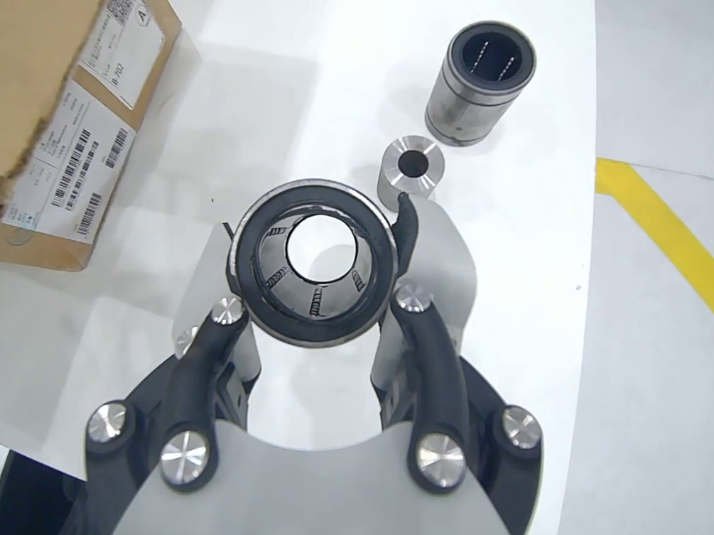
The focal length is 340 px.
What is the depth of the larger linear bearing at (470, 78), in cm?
20.1
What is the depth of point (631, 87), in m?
0.894
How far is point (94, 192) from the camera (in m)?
0.252
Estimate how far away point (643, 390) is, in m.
0.704
